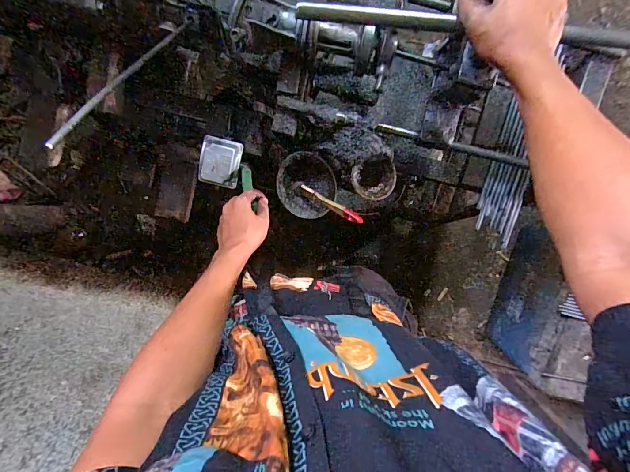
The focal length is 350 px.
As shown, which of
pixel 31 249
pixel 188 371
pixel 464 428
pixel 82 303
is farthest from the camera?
pixel 31 249

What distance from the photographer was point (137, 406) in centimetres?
31.2

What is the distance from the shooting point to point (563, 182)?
278 millimetres

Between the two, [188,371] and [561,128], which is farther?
[188,371]

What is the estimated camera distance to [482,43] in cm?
36.7

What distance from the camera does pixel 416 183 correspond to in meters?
0.721

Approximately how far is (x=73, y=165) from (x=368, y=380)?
136.1 centimetres

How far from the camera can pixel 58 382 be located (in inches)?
28.59

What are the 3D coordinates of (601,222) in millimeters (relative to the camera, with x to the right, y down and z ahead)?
(204, -9, 250)

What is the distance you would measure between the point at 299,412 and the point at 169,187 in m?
1.007

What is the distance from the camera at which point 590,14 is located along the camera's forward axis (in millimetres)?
1275

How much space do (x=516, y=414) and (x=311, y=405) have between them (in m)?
0.143

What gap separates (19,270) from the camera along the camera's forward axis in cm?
110.9

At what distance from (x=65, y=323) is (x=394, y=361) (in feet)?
3.083

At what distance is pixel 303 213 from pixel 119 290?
0.826m

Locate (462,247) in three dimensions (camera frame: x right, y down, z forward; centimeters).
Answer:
(29.6, 2.3, 70.4)

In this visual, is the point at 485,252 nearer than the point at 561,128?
No

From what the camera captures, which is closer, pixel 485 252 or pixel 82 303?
pixel 485 252

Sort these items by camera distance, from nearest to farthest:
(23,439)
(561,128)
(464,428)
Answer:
1. (464,428)
2. (561,128)
3. (23,439)

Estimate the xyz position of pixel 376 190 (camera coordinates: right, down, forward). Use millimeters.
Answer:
(116, -86, 668)

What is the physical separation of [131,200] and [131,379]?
42.92 inches

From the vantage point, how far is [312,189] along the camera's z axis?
68.2 centimetres

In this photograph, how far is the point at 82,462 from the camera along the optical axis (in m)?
0.270
